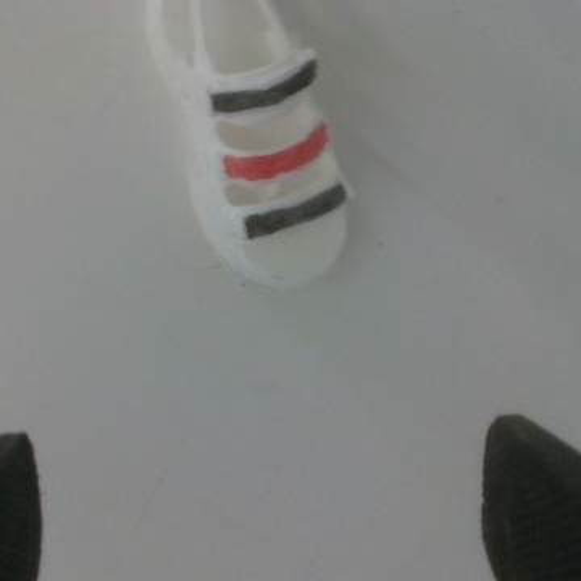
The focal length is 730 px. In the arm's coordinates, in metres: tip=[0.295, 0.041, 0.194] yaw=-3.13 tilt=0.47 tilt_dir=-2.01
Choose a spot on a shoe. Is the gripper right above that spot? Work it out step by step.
Shoe: at (271, 192)
Spot straight below the gripper: (168, 384)
Gap right in the picture ≈ 0.041 m
Gap up in the picture ≈ 0.074 m
Picture right, in the arm's axes = (cos(yaw), sin(yaw)) = (cos(-3.13), sin(-3.13)) = (-1.000, -0.012)
Picture up, in the arm's axes = (-sin(yaw), cos(yaw)) = (0.012, -1.000)
Move = gap right × picture right + gap up × picture up = 0.041 × (-1.000, -0.012) + 0.074 × (0.012, -1.000) = (-0.040, -0.074) m
New position = tip + move = (0.295, 0.041) + (-0.040, -0.074) = (0.255, -0.033) m
Length of the move = √((-0.040)² + (-0.074)²) = 0.084 m
Lined up (within 0.02 m)? 0.084 ≥ 0.02, so no
